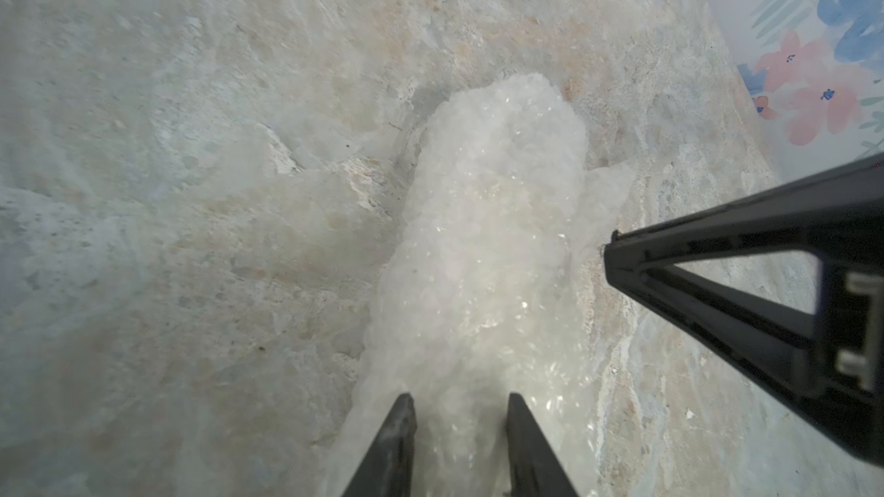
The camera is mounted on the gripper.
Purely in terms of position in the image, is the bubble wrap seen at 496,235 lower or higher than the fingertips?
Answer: Higher.
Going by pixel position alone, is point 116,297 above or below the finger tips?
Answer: Above.
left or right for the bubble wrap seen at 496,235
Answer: right
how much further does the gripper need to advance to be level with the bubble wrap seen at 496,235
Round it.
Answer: Approximately 0.04m.
